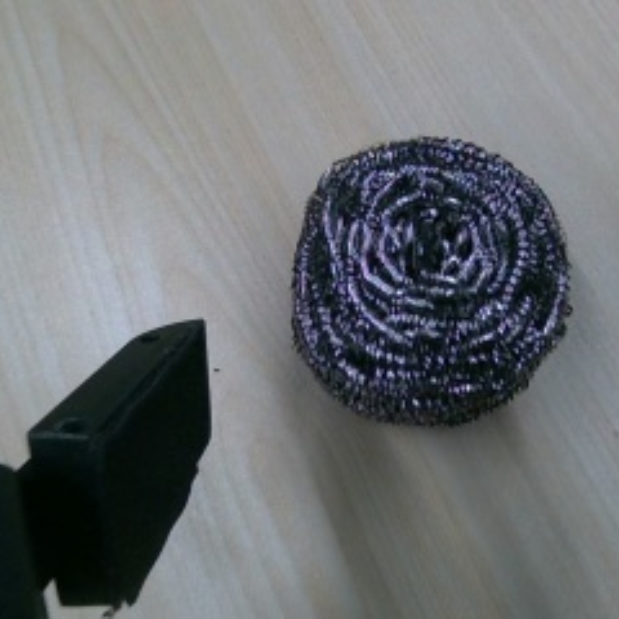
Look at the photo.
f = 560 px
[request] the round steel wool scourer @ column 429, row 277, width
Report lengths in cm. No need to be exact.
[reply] That'd be about 5cm.
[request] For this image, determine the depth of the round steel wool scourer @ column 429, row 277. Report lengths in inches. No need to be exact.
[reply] 4in, roughly.
